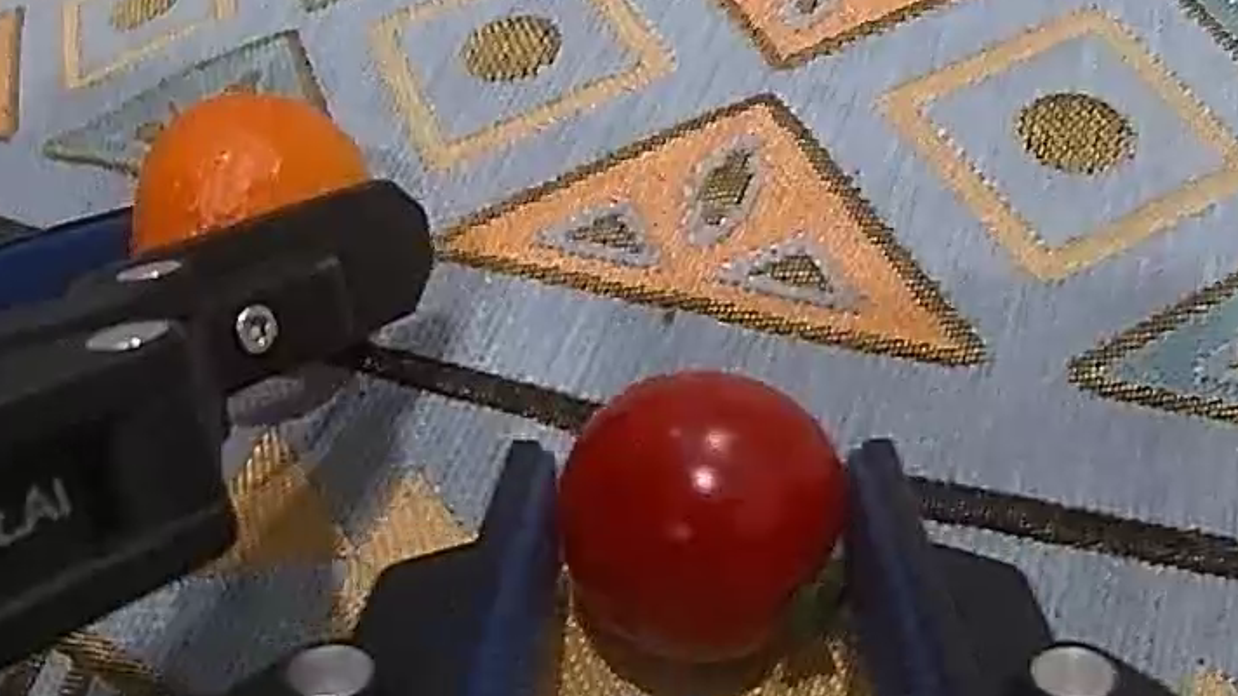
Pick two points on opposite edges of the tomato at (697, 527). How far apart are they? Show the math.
Real size: about 3.1 cm
Edge pixels: (566, 456), (814, 590)
Apparent size = sqrt((814 - 566)^2 + (590 - 456)^2) = 282 px
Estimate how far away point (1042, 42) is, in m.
0.175
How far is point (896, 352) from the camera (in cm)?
14.5
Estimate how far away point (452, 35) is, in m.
0.199
